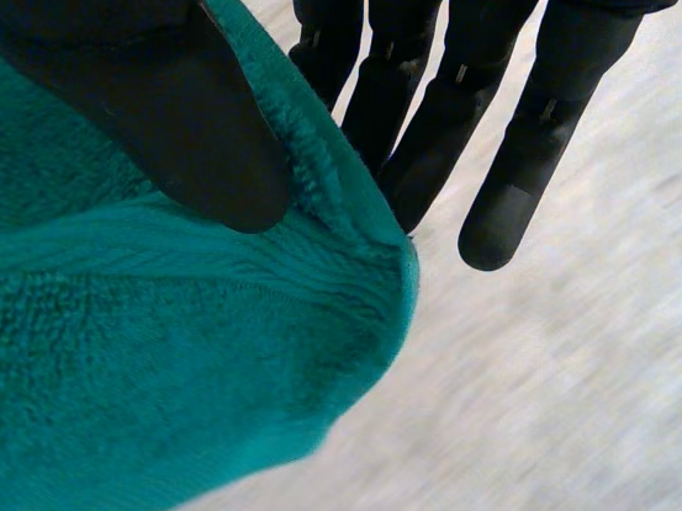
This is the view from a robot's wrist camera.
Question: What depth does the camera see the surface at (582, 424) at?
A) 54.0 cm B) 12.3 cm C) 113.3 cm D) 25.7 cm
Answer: A)

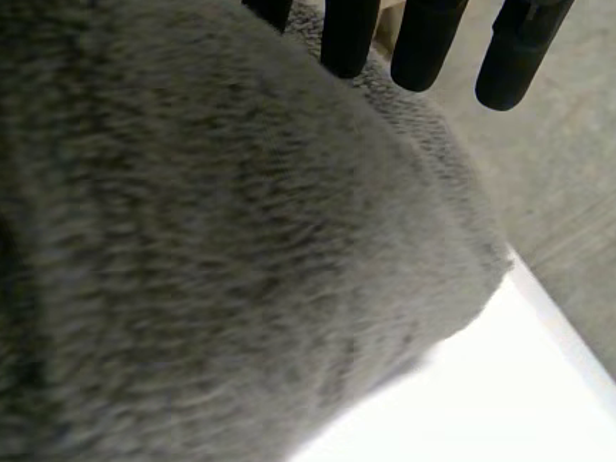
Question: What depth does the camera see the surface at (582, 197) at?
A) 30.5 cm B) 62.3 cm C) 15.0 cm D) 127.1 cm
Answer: B)

